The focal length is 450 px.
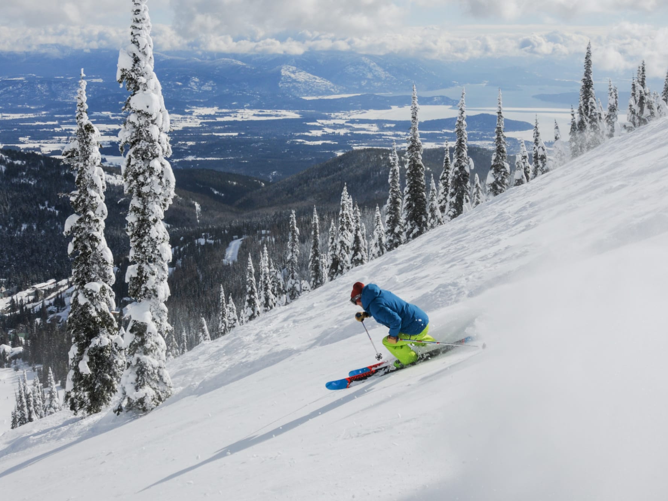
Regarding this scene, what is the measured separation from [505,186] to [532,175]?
44.8 ft

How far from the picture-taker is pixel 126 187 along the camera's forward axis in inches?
674

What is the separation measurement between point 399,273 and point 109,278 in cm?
1357

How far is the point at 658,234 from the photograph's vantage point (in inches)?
376

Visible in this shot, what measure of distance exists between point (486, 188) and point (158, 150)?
41794 millimetres

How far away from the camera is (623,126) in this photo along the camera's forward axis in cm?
6408

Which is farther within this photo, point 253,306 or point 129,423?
point 253,306

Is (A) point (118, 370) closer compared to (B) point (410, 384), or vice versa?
(B) point (410, 384)

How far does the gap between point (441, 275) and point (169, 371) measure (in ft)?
44.8

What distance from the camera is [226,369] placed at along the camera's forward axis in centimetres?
1612

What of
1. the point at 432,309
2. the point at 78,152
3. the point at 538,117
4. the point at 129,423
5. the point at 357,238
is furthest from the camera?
the point at 538,117

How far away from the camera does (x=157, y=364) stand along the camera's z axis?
16909mm

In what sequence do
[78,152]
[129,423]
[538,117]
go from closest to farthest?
1. [129,423]
2. [78,152]
3. [538,117]

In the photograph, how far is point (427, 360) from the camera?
9138 mm

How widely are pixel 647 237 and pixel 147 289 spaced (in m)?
15.8

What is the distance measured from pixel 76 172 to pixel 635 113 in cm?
7025

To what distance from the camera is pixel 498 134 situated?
48001 mm

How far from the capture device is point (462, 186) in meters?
46.7

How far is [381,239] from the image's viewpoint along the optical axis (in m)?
52.1

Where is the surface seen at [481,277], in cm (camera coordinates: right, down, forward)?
(412, 75, 1274)

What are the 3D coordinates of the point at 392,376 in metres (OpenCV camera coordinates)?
(1.14, 2.46, 8.88)

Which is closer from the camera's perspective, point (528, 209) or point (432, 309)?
point (432, 309)

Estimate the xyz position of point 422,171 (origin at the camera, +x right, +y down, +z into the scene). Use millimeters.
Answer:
(8441, -7583, 43487)
